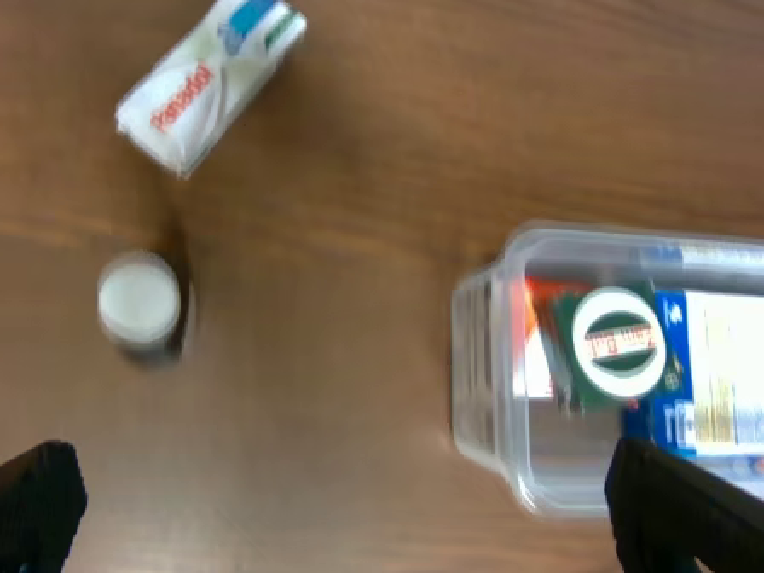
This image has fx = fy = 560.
**In the unaltered camera image, is the white cap at (x=140, y=287) to the right or left of the gripper?**
left

**From the camera's view, which side of the white cap at (x=140, y=287), right or left, is nearer to the gripper?**
right

